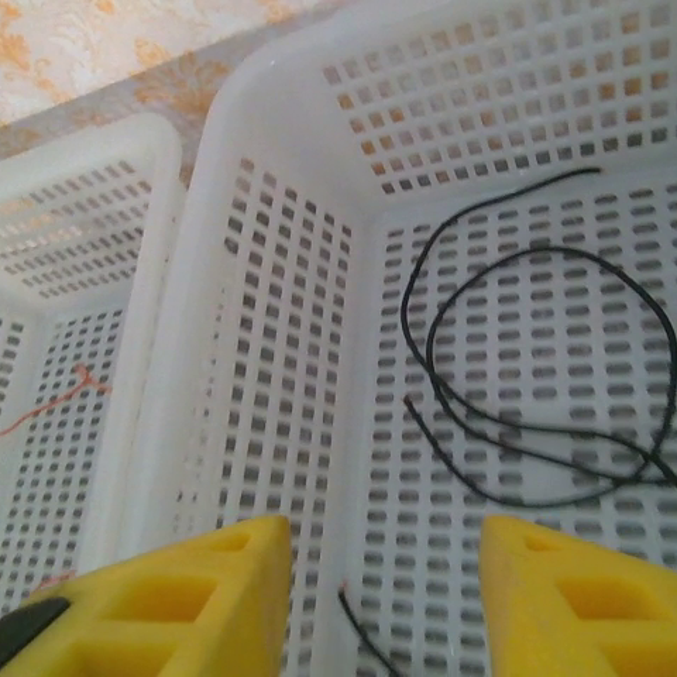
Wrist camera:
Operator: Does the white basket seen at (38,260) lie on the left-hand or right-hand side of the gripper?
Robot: left
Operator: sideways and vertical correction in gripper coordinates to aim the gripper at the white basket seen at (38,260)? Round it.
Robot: left: 23 cm; down: 4 cm
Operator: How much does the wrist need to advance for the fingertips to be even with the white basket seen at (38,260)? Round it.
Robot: 28 cm
